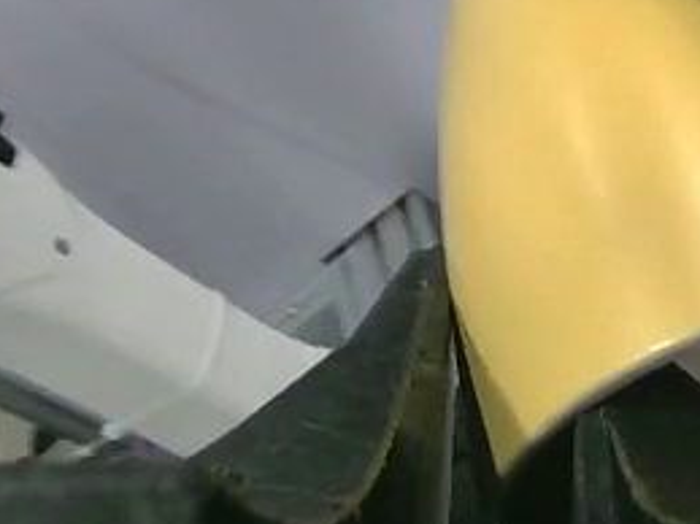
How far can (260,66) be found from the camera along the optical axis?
71.2 centimetres

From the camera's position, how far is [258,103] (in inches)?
28.81

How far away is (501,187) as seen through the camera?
0.113 metres

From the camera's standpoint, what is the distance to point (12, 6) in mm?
659

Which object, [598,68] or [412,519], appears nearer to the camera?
[412,519]

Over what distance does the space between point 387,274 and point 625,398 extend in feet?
2.220

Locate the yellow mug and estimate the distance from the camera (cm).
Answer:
[698,128], 9.8 cm

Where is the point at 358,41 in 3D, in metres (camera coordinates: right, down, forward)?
(0.006, -0.147, 0.710)

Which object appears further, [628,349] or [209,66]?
[209,66]

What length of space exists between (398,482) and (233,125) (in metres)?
0.675

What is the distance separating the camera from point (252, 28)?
0.692m

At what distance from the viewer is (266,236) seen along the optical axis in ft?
2.662

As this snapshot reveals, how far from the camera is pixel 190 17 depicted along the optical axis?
26.76 inches

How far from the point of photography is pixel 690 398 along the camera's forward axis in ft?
0.301

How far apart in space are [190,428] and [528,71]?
357mm

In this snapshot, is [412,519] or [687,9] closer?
[412,519]

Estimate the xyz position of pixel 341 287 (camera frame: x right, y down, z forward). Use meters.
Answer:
(-0.004, 0.018, 0.802)

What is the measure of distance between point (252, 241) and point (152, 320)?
0.391 m
